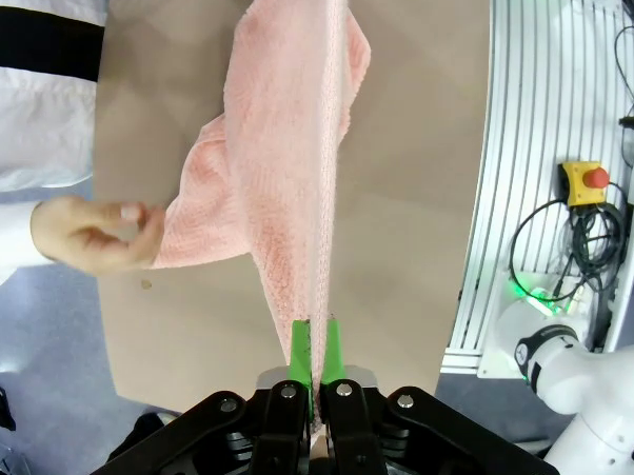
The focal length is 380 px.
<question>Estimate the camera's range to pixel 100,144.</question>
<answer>53.3 centimeters.</answer>
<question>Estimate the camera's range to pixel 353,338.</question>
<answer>58.2 centimeters.</answer>
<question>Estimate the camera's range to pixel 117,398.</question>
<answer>172.6 centimeters.</answer>
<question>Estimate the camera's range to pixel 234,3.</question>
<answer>47.4 centimeters.</answer>
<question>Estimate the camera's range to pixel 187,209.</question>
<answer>54.8 centimeters.</answer>
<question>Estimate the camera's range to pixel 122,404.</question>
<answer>173.5 centimeters.</answer>
